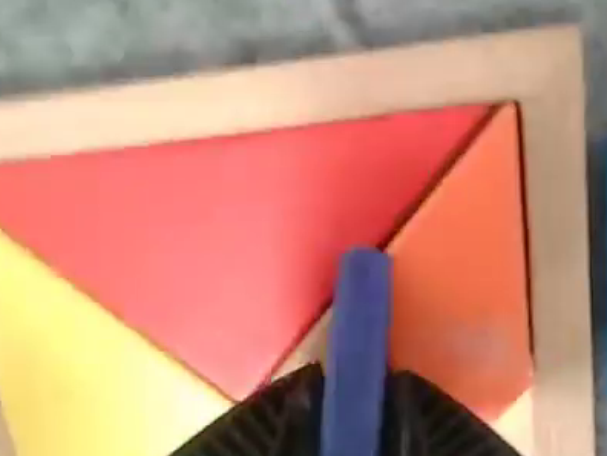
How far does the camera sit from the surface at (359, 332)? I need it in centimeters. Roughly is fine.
About 10cm.
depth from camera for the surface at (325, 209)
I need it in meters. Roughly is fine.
About 0.11m.
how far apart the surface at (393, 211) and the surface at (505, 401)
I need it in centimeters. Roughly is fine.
About 4cm.
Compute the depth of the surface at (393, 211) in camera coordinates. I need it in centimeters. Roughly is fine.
About 11cm.
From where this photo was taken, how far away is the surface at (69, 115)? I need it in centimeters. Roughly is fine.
About 12cm.
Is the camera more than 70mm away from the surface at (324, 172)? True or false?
True.
